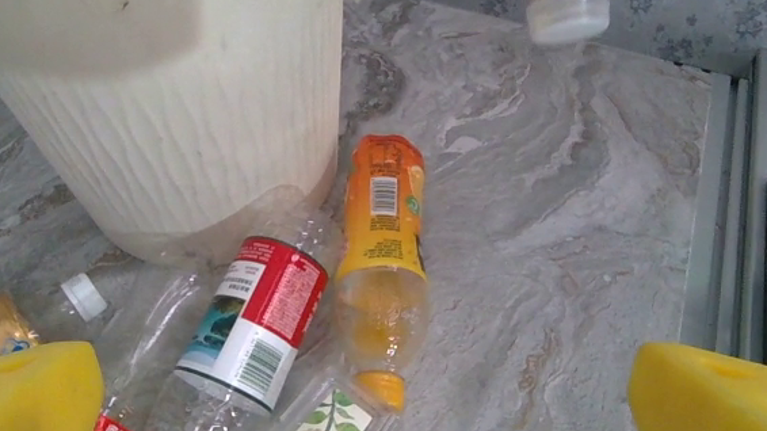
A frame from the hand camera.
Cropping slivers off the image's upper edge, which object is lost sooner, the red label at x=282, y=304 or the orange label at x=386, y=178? the orange label
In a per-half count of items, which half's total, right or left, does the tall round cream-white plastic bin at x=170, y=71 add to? left
